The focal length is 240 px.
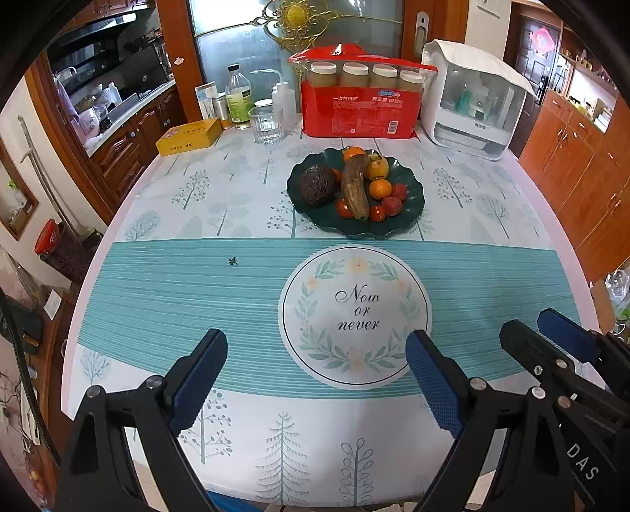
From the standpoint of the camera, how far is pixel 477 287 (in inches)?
12.44

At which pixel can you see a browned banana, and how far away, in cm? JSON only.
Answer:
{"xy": [354, 185], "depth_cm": 33.8}

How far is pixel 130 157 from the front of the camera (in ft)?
3.68

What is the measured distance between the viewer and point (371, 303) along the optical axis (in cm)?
31.2

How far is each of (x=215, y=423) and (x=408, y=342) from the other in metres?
0.26

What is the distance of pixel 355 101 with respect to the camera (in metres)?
0.44

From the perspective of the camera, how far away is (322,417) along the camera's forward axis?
9.38 inches

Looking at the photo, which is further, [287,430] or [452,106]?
[452,106]

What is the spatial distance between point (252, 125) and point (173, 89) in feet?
5.91

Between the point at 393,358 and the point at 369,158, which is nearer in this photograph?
the point at 393,358

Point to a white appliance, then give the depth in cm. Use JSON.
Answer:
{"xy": [473, 99], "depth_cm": 40.0}

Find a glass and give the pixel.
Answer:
(267, 125)

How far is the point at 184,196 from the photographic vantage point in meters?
0.45

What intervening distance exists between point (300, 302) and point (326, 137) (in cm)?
43.3

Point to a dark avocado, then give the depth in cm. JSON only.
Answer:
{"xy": [318, 185], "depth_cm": 36.4}

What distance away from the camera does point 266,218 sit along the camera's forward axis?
0.40 m

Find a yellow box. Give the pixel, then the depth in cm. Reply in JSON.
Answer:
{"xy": [188, 135], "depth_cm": 52.0}

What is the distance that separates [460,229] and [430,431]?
33.5cm

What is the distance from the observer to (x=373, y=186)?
0.38 meters

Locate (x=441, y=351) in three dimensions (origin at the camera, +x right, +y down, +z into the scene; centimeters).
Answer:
(16.7, 11.0, 27.1)

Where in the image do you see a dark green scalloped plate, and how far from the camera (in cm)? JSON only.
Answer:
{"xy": [409, 220], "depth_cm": 35.9}

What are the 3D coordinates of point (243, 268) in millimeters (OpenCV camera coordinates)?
(-104, 3, 347)
